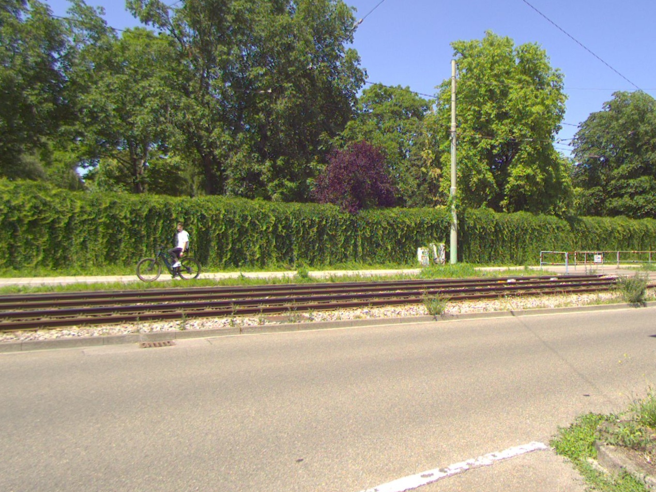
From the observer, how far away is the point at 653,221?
116 feet

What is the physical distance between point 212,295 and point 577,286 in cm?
1110

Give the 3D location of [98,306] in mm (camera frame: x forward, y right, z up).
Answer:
(10885, -4666, -1191)

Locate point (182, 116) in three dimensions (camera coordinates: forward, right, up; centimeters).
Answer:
(2567, -716, 619)

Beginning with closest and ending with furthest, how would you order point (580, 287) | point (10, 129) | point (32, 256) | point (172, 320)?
point (172, 320), point (580, 287), point (32, 256), point (10, 129)

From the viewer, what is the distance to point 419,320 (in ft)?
30.6

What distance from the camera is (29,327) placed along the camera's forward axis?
8881 mm

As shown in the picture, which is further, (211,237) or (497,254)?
(497,254)

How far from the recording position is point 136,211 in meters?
19.7

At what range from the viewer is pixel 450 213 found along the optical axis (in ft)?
85.9

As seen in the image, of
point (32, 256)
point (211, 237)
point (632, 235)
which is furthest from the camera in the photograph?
point (632, 235)

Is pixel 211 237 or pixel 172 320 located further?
pixel 211 237

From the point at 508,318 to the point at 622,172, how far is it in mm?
41555

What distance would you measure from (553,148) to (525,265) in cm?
1317

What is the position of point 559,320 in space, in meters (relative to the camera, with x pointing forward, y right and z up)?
(9.27, 4.34, -1.35)

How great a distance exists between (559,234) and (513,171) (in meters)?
4.91

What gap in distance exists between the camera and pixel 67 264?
18.5m

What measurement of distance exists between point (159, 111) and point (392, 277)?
15996 mm

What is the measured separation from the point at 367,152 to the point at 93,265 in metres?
13.3

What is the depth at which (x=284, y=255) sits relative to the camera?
22.5 meters

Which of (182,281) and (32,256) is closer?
(182,281)

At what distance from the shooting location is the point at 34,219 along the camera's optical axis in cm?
1823

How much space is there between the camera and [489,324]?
913cm
